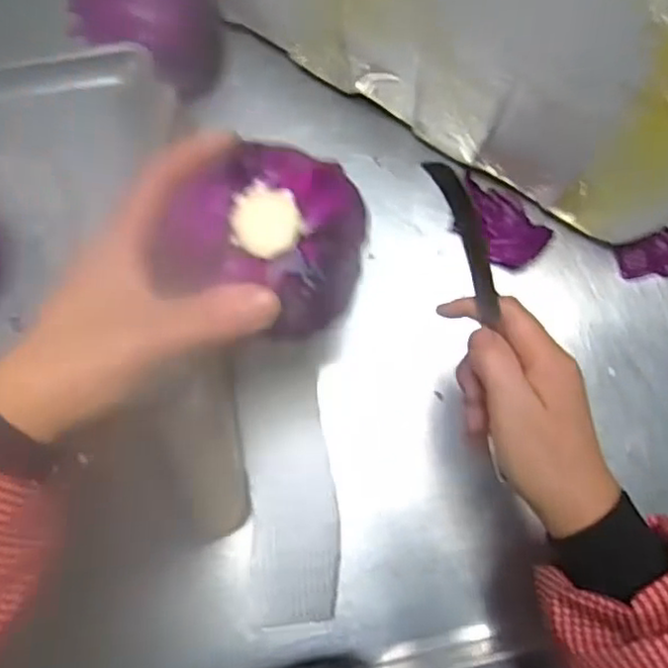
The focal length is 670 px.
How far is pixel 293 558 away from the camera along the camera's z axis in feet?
1.68

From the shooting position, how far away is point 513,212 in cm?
52.4

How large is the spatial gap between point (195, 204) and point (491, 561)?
365 mm

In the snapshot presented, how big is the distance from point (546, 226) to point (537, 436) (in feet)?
0.79

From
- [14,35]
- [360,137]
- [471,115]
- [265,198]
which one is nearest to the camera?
[265,198]

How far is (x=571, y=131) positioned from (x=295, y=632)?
1.289 feet

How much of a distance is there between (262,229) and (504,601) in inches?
14.57

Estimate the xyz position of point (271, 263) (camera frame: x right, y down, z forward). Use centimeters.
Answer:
(-2.5, -2.9, 27.7)

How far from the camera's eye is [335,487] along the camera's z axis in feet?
1.71

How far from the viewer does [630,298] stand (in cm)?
51.8

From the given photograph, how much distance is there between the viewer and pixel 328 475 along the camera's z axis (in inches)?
20.55

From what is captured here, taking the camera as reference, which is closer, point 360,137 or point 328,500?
point 328,500

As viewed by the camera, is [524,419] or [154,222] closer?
[154,222]

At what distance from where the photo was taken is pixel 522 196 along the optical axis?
0.52 m

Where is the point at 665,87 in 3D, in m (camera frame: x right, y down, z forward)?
(0.160, -0.118, 0.302)

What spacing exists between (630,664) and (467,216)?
223 millimetres

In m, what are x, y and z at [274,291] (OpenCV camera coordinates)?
(-0.024, -0.018, 0.278)

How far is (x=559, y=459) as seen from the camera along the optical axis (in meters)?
0.33

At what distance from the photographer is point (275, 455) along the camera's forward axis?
20.35 inches

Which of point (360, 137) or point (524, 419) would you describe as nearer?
point (524, 419)

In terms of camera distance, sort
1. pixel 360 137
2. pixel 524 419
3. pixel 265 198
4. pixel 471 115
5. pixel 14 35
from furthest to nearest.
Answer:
1. pixel 14 35
2. pixel 360 137
3. pixel 471 115
4. pixel 524 419
5. pixel 265 198

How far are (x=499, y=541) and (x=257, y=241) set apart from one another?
13.56 inches

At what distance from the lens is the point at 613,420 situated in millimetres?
519
